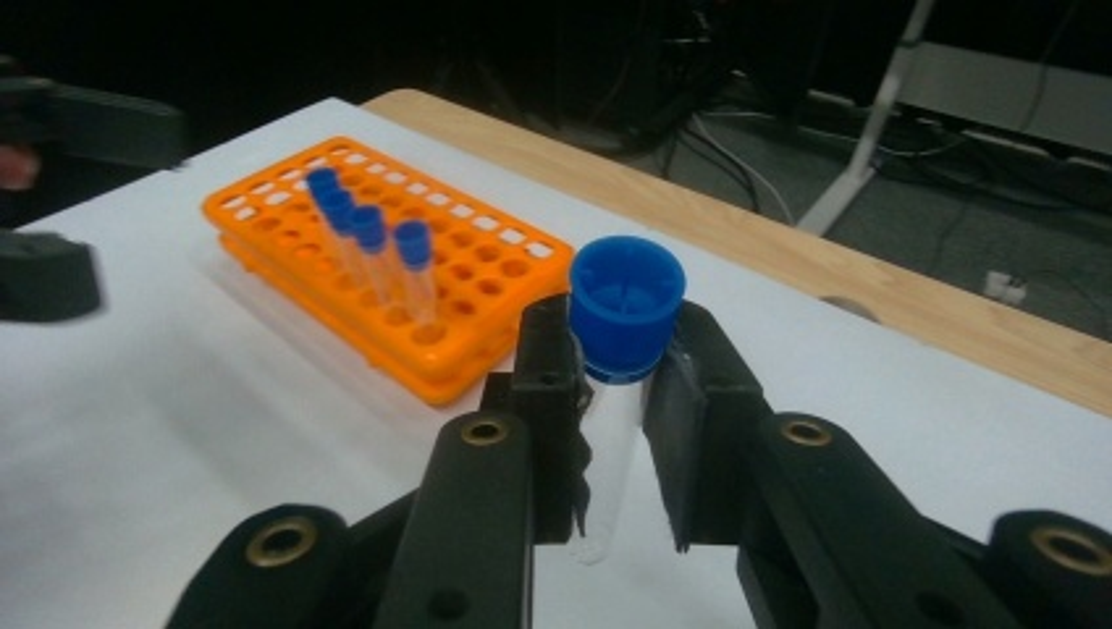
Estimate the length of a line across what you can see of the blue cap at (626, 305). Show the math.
Physical size ≈ 1.9 cm
Edges: (626, 237), (626, 381)
Size in pixels = 381 − 237 = 144 px
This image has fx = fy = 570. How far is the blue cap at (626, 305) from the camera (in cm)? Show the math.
Distance from the camera = focal length × physical size ÷ size in pixels = 570 × 1.9 ÷ 144 = 7.5 cm
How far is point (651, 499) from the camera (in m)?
0.28
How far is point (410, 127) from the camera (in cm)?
60.5
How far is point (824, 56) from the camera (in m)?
1.89
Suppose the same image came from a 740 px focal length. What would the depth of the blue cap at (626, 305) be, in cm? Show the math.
Distance from the camera = focal length × physical size ÷ size in pixels = 740 × 1.9 ÷ 144 = 9.8 cm
